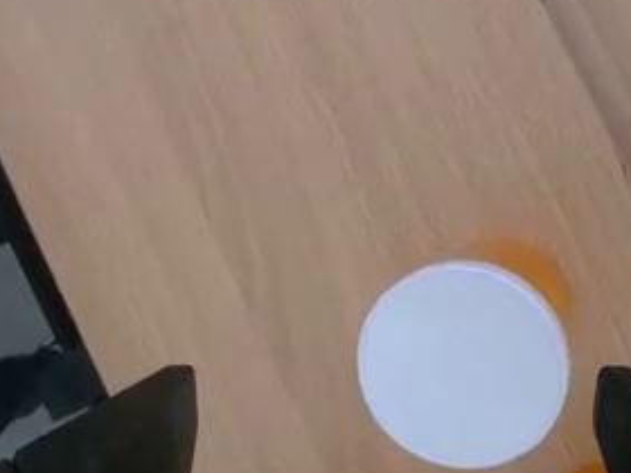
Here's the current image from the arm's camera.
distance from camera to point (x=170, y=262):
0.26m
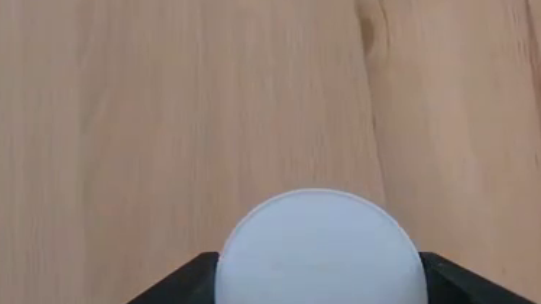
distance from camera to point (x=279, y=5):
0.21m
